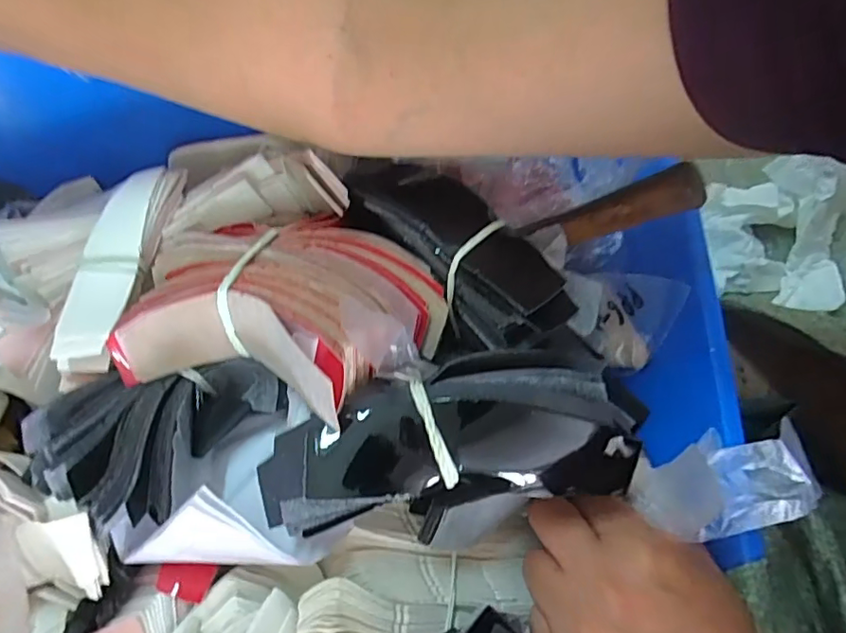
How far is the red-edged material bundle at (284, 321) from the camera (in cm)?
28.1
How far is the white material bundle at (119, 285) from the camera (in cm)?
32.2
